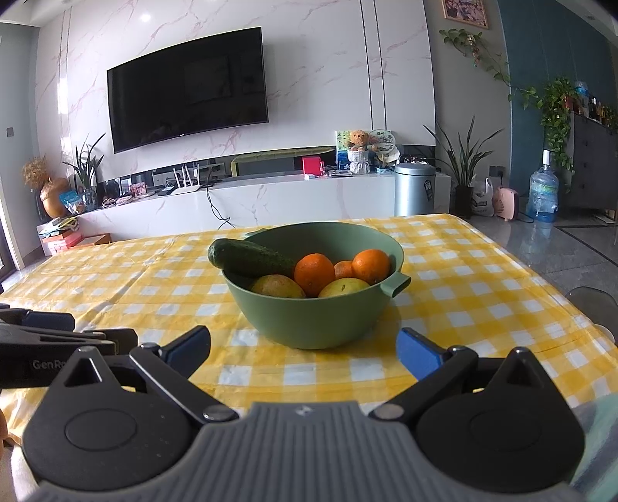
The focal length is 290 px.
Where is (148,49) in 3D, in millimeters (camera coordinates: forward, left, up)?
(1463, 1148, 1545)

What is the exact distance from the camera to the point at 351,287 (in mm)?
272

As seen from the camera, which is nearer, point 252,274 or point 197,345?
point 197,345

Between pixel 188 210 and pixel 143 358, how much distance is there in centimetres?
187.4

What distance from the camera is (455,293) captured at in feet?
1.14

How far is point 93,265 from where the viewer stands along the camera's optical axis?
0.53m

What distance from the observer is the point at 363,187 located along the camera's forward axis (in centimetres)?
175.3

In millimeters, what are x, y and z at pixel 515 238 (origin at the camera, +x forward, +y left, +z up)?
(1513, -1365, 143)

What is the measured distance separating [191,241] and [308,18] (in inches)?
71.97

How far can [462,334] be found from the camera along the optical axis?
275mm

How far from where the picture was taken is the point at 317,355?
0.28m

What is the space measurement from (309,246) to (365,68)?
183.0 centimetres

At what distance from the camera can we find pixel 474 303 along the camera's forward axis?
1.053ft

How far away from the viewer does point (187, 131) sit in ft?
5.62

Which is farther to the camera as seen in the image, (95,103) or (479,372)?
(95,103)

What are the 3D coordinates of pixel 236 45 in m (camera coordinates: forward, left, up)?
(1.451, 0.444, 1.382)

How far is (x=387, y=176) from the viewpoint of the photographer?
171.7 cm

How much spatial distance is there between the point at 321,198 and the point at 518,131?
1.82 m

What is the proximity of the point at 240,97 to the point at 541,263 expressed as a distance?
6.744ft

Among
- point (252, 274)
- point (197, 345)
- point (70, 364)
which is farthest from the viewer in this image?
point (252, 274)

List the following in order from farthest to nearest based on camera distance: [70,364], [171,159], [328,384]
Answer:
1. [171,159]
2. [328,384]
3. [70,364]

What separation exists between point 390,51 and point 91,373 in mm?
2215

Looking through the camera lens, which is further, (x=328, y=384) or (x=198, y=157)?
(x=198, y=157)
